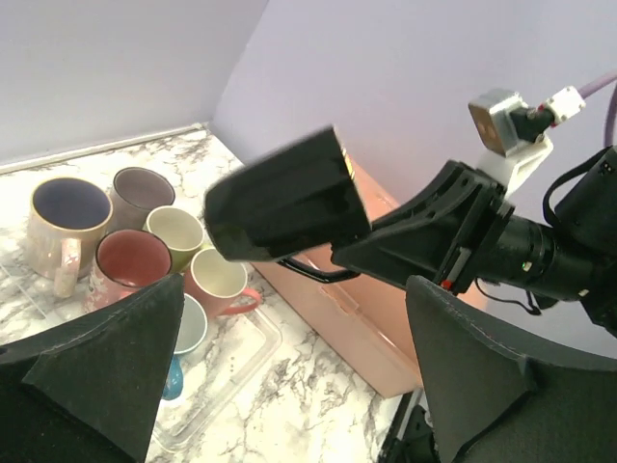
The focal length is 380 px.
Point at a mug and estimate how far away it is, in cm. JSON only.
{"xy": [71, 211], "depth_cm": 45.3}
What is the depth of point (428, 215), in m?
0.284
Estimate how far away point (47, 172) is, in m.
0.595
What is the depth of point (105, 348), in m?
0.092
